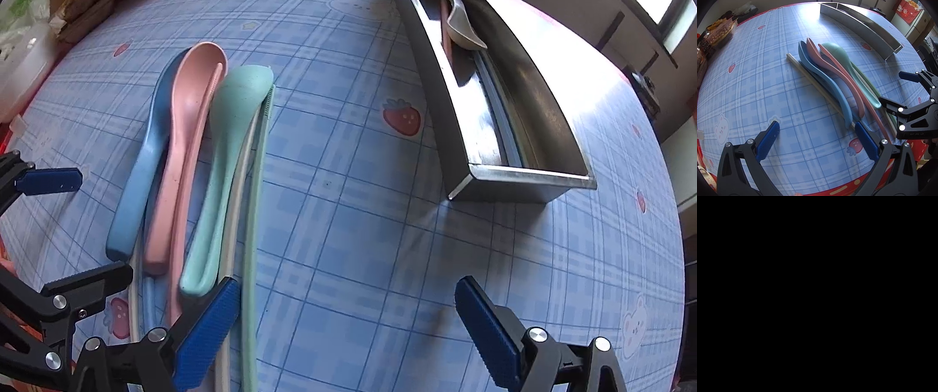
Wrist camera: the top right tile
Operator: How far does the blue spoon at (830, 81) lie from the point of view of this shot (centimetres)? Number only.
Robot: 11.3
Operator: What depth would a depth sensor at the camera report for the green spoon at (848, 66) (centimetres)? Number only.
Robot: 13.6
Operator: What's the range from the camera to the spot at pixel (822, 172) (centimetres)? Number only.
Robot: 9.7
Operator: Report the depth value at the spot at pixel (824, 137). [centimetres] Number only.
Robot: 11.4
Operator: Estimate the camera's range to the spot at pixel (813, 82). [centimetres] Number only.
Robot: 13.3
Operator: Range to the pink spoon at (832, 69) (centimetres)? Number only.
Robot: 12.2
